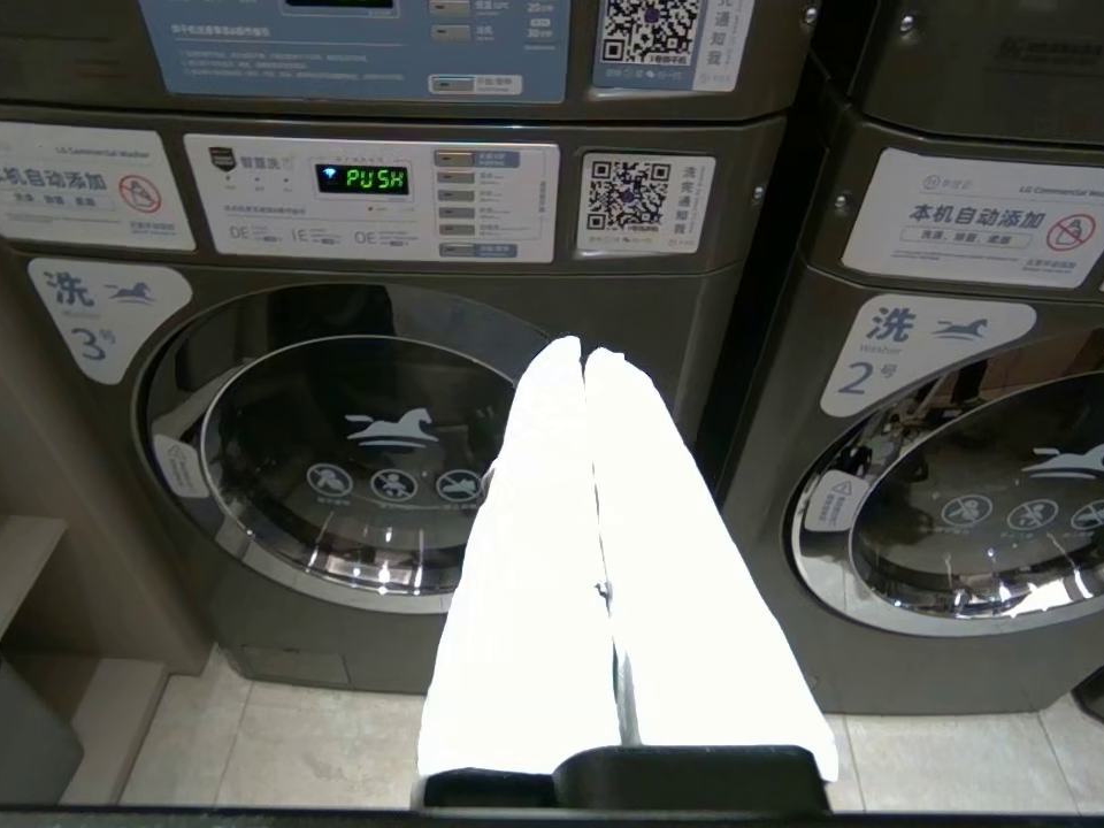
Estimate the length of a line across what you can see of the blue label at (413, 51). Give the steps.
Actual span ≈ 27.7 cm
Edge pixels: (155, 51), (567, 51)
Span in the image = 567 − 155 = 412 px
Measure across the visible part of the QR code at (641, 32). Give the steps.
Actual span ≈ 6.2 cm
Edge pixels: (602, 32), (696, 32)
Span in the image = 696 − 602 = 94 px
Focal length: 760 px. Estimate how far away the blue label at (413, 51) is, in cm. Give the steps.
Depth = focal length × actual span / span in the image = 760 × 27.7 / 412 = 51.1 cm
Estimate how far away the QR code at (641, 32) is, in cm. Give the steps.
Depth = focal length × actual span / span in the image = 760 × 6.2 / 94 = 50.1 cm
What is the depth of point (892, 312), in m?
0.648
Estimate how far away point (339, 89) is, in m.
0.520
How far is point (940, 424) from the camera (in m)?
0.752
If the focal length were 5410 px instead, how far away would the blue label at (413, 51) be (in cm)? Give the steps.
Depth = focal length × actual span / span in the image = 5410 × 27.7 / 412 = 363.7 cm
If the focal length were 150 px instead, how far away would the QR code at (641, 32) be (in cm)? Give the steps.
Depth = focal length × actual span / span in the image = 150 × 6.2 / 94 = 9.9 cm
